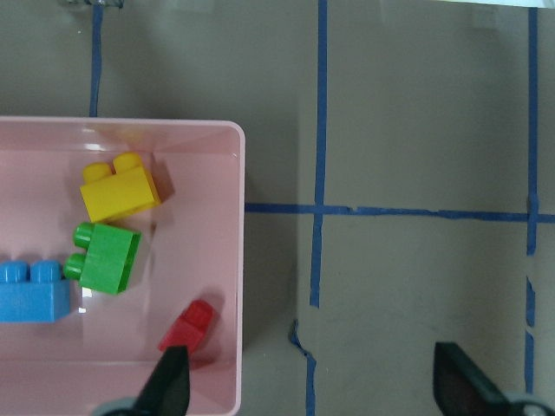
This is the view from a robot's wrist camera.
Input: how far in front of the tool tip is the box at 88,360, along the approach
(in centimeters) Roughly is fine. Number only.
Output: 23
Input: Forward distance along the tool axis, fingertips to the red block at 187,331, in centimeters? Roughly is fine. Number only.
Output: 22
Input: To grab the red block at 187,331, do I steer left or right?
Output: left
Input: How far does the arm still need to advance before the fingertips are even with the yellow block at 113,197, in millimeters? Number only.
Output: 225
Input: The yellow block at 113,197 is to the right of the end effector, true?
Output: No.
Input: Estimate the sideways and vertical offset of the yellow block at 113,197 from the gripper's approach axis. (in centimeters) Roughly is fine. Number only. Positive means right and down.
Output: (-17, -5)
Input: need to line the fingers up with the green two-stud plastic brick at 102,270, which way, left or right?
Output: left
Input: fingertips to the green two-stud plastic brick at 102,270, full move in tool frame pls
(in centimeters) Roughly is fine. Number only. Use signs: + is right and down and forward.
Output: (-18, 2, 21)
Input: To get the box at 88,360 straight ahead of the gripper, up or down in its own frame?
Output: down
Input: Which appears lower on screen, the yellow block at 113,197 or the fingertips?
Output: The fingertips.
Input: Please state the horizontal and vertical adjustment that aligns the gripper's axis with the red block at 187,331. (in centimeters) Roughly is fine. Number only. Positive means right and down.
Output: (-10, 8)
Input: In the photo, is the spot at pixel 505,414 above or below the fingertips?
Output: Below.
